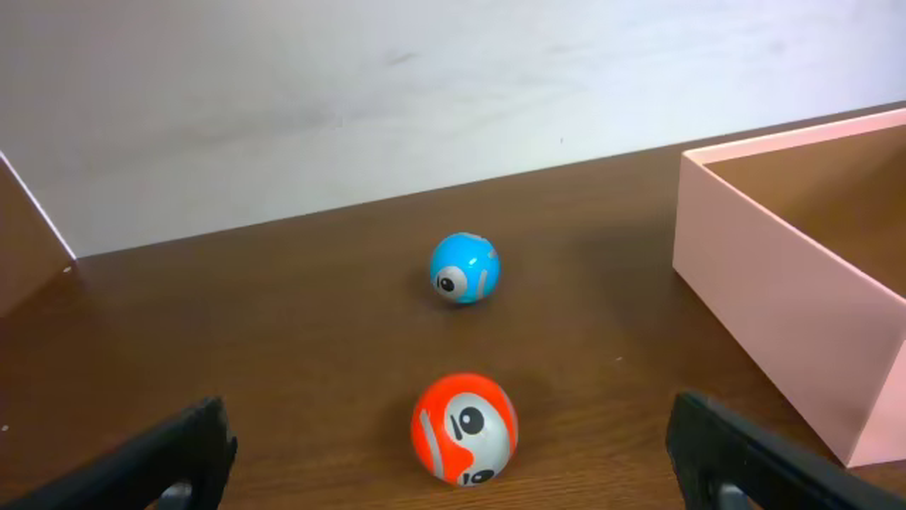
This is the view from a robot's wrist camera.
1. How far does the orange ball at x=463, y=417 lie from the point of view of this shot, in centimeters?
22.9 cm
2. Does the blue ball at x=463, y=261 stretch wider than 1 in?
yes
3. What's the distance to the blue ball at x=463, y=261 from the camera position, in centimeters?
36.9 cm
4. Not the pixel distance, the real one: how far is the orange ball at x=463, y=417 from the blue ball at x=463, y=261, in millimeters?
159 mm
